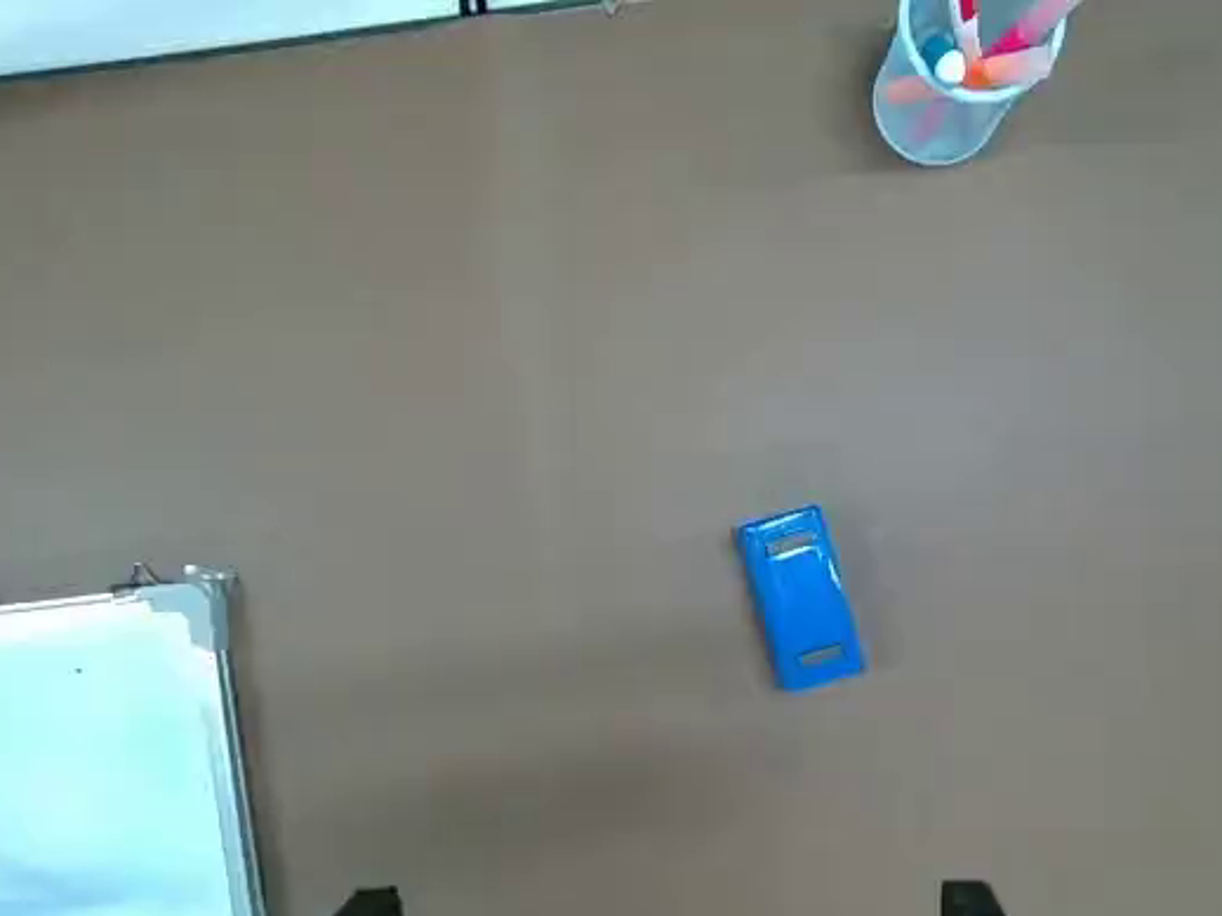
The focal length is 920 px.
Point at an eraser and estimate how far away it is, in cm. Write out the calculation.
Pixel: (801, 599)
Edge pixels: (777, 515), (825, 687)
Apparent span = √((825 − 777)² + (687 − 515)²) = 179 px
Actual span ≈ 11.0 cm
Depth = focal length × actual span / apparent span = 920 × 11.0 / 179 = 56.5 cm
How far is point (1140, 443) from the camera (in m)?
0.588
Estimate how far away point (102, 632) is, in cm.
58.0
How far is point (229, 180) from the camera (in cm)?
57.9
